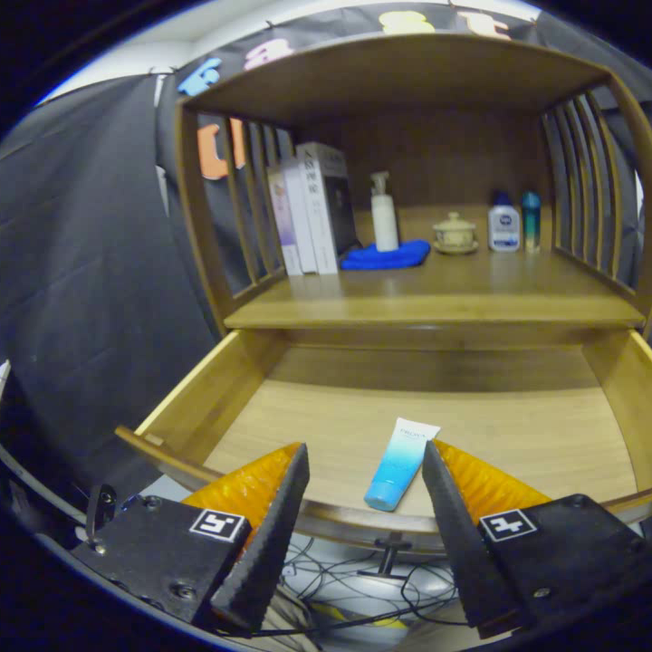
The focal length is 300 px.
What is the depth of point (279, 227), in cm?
48.7
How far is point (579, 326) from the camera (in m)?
0.26
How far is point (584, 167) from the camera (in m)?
0.28
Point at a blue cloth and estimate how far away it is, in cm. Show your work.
Position in the image: (365, 259)
Opposite edges: (343, 261), (427, 251)
Apparent span = sqrt((427 - 343)^2 + (261 - 251)^2) = 85 px
True span ≈ 15.5 cm
Distance from the camera = focal length * true span / apparent span = 300 * 15.5 / 85 = 54.7 cm
